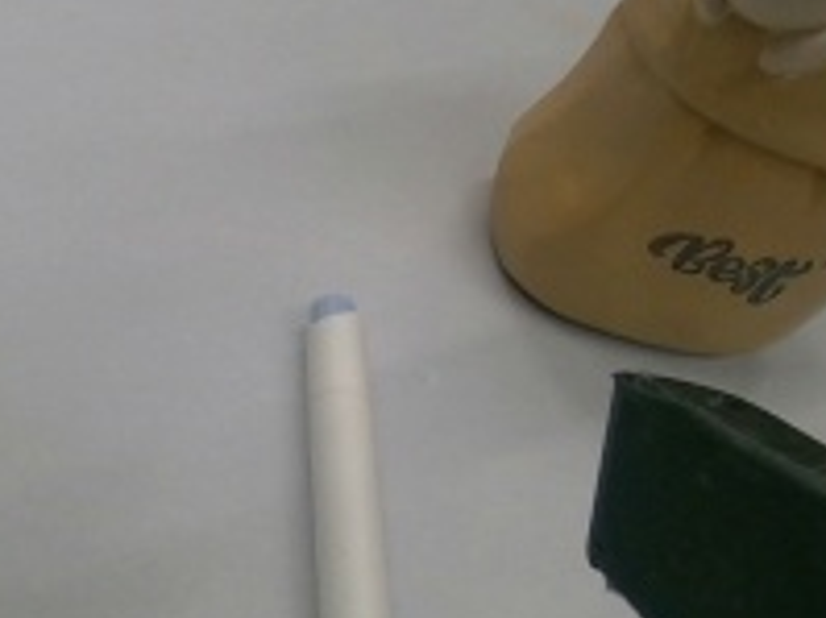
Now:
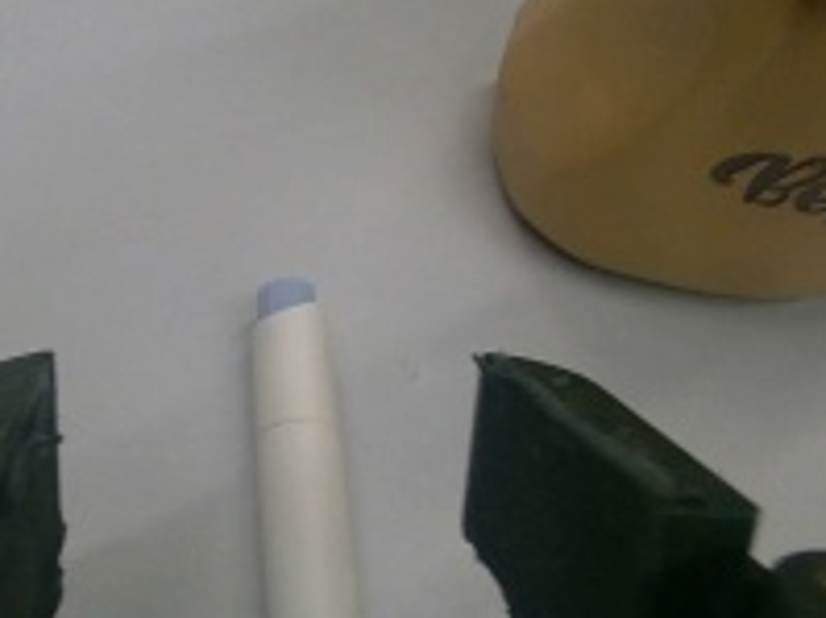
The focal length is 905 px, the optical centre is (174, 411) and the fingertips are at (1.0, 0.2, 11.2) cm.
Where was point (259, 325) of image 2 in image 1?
[311, 327]
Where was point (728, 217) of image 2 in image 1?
[660, 281]
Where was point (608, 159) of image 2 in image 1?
[575, 232]
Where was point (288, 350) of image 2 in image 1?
[336, 347]
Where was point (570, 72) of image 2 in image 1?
[550, 168]
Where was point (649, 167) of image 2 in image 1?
[604, 240]
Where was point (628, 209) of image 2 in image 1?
[589, 271]
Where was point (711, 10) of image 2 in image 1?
[649, 130]
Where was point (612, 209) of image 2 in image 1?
[577, 270]
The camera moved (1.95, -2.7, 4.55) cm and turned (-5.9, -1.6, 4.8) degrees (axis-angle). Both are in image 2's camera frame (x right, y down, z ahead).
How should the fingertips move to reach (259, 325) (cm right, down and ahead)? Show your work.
Match in image 1: (311, 327)
Lens distortion: small
Corrected for the turn = (311, 327) rotated by (5.9, 1.6, -4.8) degrees = (328, 219)
Parallax in y = 219 - 325 = -106 px
Pixels from centre = 219 - 411 = -192 px
Depth = (focal length · move down - pixels from centre · move ahead) / parallax = (905 · (-2.7) - (-192) · 4.55) / (-106) = (-2443.5 - (-873.6)) / (-106) = -1569.9 / (-106) = 14.8 cm
Right of the camera = (x - centre x) · depth / focal length = (259 - 174) · 14.8 / 905 = 1.4 cm
Down from the camera = (y - centre y) · depth / focal length = (325 - 411) · 14.8 / 905 = -1.4 cm
From the fingertips = (right, down, depth) - fingertips = (1.4, -1.4, 14.8) - (1.0, 0.2, 11.2) = (0.4, -1.6, 3.6) cm
If I closed now, would that point be between the fingertips? no
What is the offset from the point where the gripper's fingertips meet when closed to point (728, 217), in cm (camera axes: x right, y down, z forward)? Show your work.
Match in image 1: (660, 281)
Lens distortion: small
Corrected for the turn = (660, 281) rotated by (5.9, 1.6, -4.8) degrees = (688, 138)
Parallax in y = 138 - 217 = -79 px
Pixels from centre = 138 - 411 = -273 px
Depth = (focal length · move down - pixels from centre · move ahead) / parallax = (905 · (-2.7) - (-273) · 4.55) / (-79) = (-2443.5 - (-1242.15)) / (-79) = -1201.35 / (-79) = 15.2 cm
Right of the camera = (x - centre x) · depth / focal length = (728 - 174) · 15.2 / 905 = 9.3 cm
Down from the camera = (y - centre y) · depth / focal length = (217 - 411) · 15.2 / 905 = -3.3 cm
From the fingertips = (right, down, depth) - fingertips = (9.3, -3.3, 15.2) - (1.0, 0.2, 11.2) = (8.3, -3.5, 4.0) cm
If I closed now, would that point be between the fingertips? no
